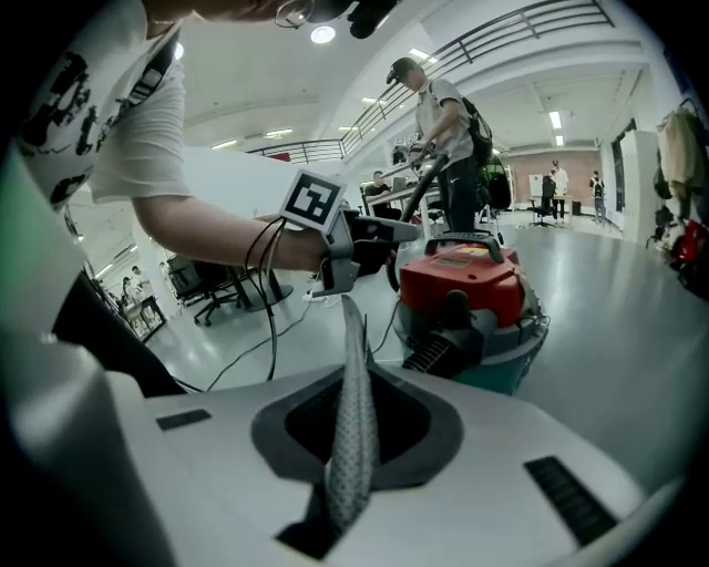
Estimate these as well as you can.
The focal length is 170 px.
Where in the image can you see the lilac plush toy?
can't see any lilac plush toy

Does this frame include the vacuum cleaner? Write 1 for yes and 0 for no.
1

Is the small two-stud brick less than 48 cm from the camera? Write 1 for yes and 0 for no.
no small two-stud brick visible

